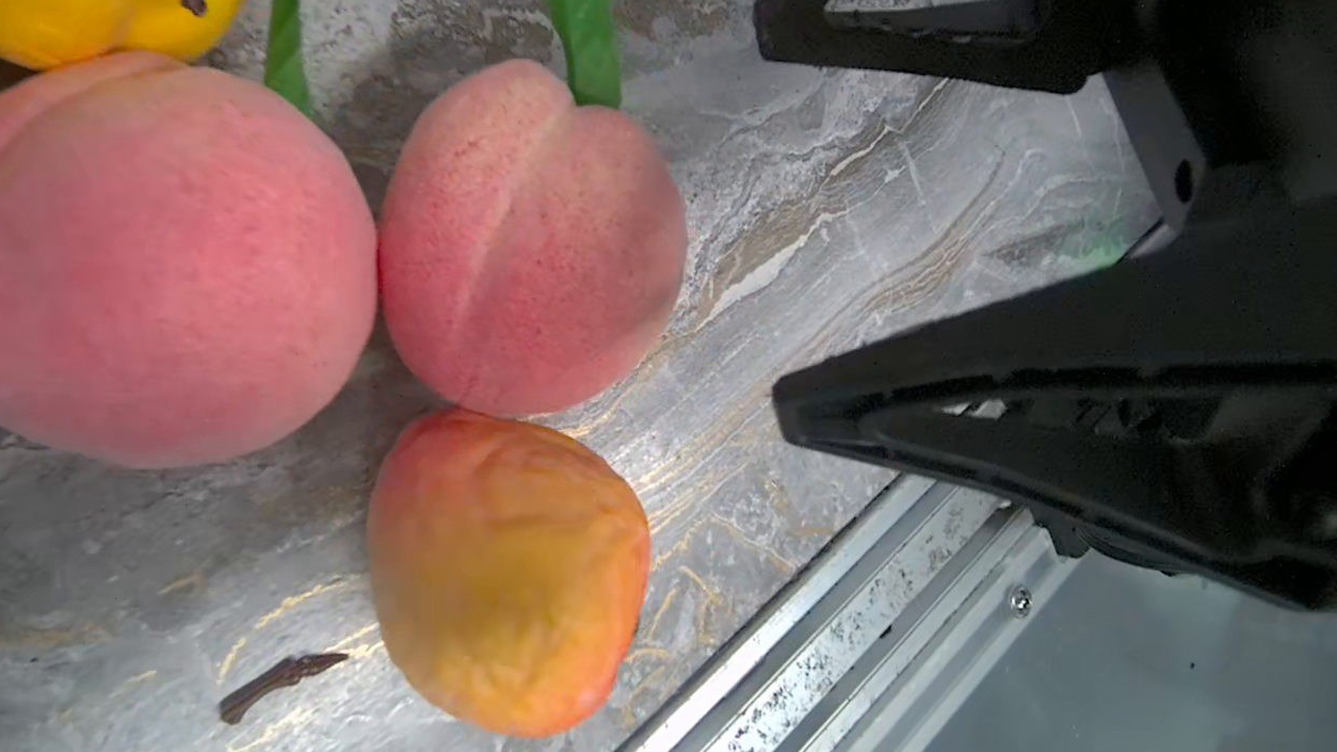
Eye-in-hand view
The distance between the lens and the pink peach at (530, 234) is 145 mm.
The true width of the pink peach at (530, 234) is 65 mm.
